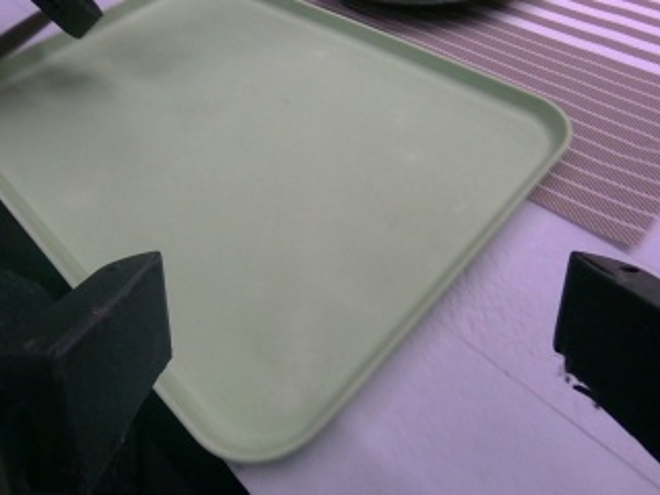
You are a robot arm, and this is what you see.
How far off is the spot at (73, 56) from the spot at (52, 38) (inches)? 0.9in
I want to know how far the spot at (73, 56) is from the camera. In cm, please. 36.4cm
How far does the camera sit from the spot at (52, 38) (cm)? 36.4cm
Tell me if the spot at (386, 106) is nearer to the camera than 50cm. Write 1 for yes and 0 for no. 1
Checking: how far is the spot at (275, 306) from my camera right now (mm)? 219mm
